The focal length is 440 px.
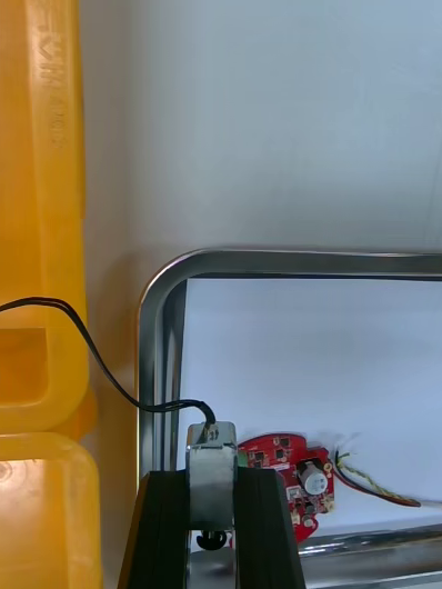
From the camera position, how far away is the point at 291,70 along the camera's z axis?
223 millimetres

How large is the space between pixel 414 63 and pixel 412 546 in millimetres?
346

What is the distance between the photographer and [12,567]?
29.2 centimetres

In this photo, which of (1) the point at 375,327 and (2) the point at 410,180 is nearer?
(2) the point at 410,180

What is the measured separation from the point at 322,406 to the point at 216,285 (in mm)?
117

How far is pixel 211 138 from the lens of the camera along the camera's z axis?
228 millimetres

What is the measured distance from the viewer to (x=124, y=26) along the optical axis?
20.3cm

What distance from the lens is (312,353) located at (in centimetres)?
28.1

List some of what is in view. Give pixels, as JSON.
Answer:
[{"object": "black cable", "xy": [99, 360]}]

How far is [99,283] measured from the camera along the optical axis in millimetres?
244

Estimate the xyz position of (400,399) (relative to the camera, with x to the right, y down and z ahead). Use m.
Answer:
(0.126, 0.073, 0.308)

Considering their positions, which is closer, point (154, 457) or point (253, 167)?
point (253, 167)

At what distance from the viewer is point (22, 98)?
203mm

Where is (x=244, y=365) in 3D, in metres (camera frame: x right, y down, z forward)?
(0.015, 0.044, 0.274)

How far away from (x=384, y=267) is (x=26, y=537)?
28.2 centimetres

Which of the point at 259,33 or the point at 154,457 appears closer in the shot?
the point at 259,33

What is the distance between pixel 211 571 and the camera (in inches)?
12.39

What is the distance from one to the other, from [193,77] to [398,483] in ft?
1.04
